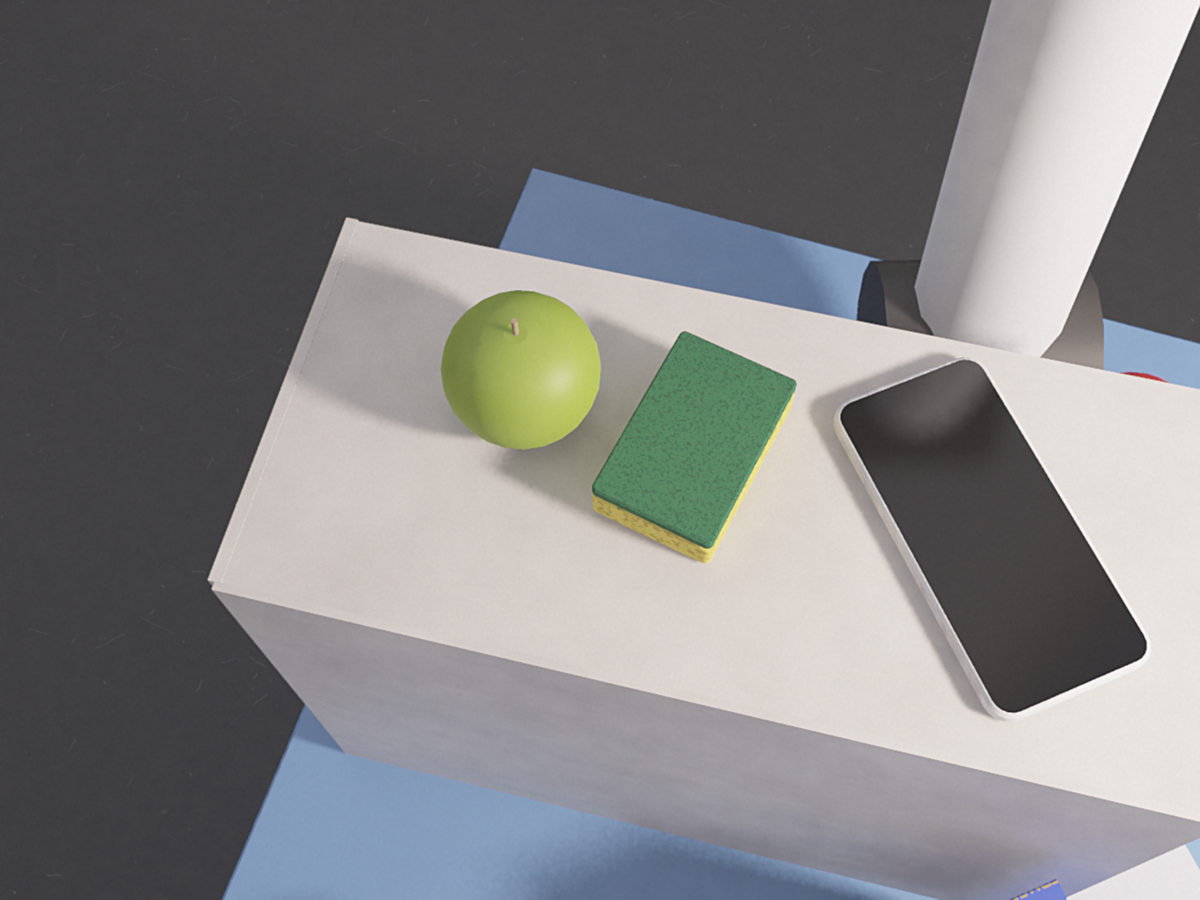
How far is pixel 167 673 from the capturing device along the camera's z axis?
165.2cm

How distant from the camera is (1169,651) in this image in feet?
1.895

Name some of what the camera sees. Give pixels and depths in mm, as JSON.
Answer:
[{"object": "sponge", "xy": [693, 446], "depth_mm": 594}]

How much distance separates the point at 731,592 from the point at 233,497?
4.152ft

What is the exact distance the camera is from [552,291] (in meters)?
0.656

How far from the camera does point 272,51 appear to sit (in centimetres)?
204.8

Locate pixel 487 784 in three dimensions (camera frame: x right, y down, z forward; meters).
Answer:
(-0.070, 0.207, 0.859)

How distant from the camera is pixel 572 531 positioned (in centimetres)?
60.5

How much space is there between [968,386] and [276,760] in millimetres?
1187

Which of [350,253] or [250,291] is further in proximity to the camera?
[250,291]

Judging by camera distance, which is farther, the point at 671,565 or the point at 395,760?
the point at 395,760

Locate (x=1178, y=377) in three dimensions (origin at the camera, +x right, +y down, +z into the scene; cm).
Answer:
(41.0, -5.1, 98.6)

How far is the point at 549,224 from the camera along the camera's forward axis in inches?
41.30

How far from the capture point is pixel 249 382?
5.956 ft

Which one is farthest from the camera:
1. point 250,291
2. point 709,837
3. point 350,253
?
point 250,291

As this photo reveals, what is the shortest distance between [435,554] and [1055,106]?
32.6 cm

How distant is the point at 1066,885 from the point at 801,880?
0.588ft

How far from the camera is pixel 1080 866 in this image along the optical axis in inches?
26.34
